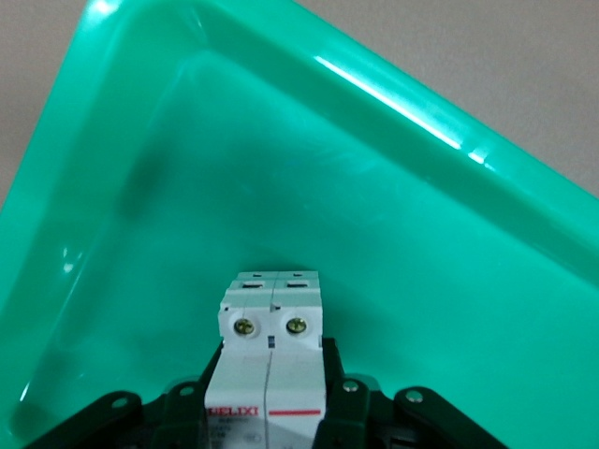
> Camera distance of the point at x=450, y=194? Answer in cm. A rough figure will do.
The point at x=450, y=194 sits about 15 cm away.
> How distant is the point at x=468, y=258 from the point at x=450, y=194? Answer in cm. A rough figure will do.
About 3 cm, straight-line.
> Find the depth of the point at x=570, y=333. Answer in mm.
Its depth is about 167 mm.
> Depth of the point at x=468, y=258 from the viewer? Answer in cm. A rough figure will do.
Approximately 16 cm.
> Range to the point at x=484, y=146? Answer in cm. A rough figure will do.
About 12 cm.
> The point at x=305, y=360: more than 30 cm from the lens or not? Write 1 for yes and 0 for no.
0
